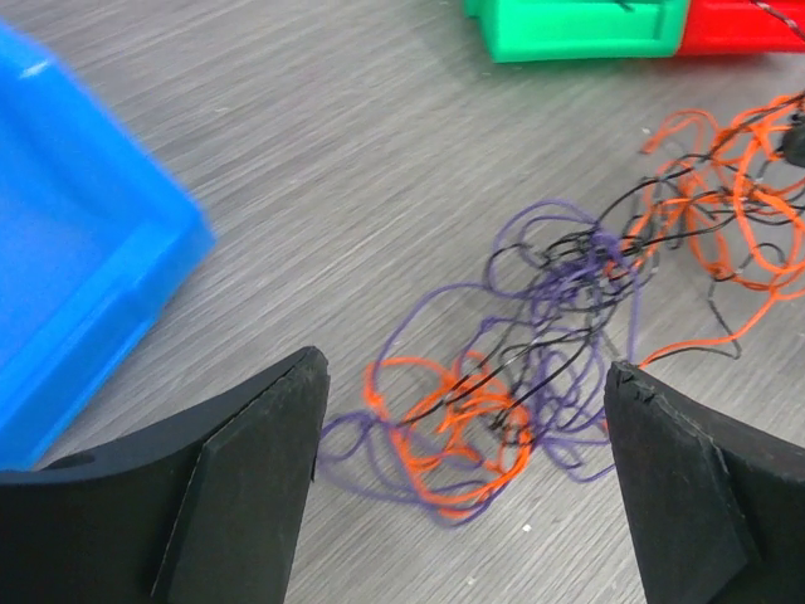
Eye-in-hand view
hmm, the red bin located at <730, 28>... left of my hand or right?
Answer:
right
Please say distance from gripper finger tip until the blue bin located at <78, 238>. (in cm)
Answer:
21.1
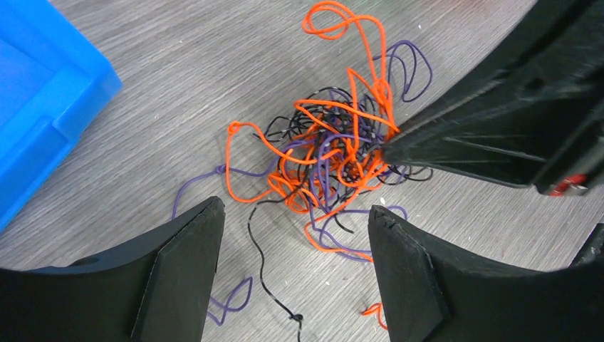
hmm, the blue bin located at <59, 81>... left of my hand or right?
Answer:
left
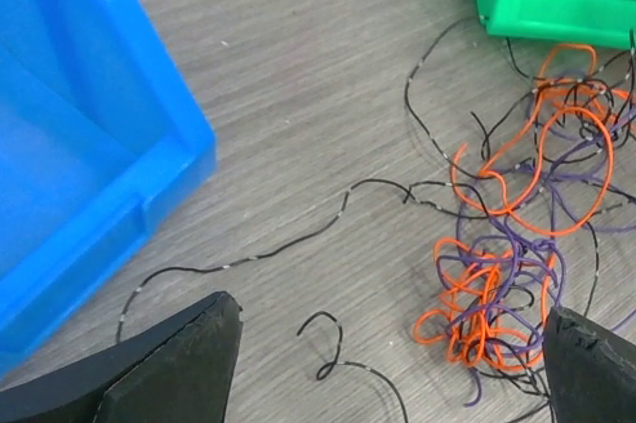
hmm, the blue bin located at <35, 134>... left of my hand or right?
Answer:
left
